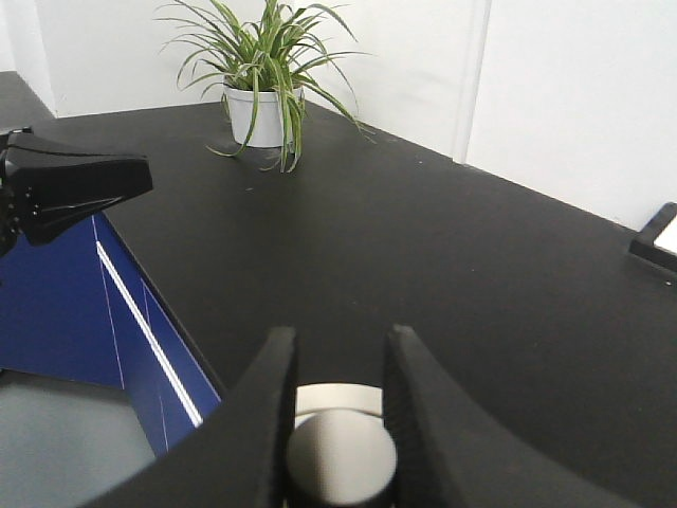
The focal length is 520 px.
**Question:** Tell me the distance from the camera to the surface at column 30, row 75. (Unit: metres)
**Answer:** 1.56

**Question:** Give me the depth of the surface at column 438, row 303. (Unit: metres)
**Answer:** 0.68

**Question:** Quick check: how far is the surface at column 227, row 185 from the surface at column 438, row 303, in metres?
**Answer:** 0.50

